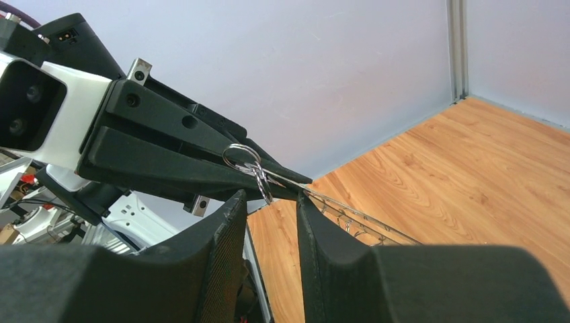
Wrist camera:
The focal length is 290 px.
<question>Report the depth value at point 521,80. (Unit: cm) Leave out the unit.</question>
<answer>66.1</answer>
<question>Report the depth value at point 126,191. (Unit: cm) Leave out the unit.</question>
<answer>50.1</answer>
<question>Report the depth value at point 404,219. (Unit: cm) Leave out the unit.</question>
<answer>59.0</answer>
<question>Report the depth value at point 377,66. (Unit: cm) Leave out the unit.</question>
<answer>75.2</answer>
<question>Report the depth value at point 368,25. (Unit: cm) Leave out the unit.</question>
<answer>69.5</answer>
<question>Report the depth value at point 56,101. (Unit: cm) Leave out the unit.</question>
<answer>15.6</answer>
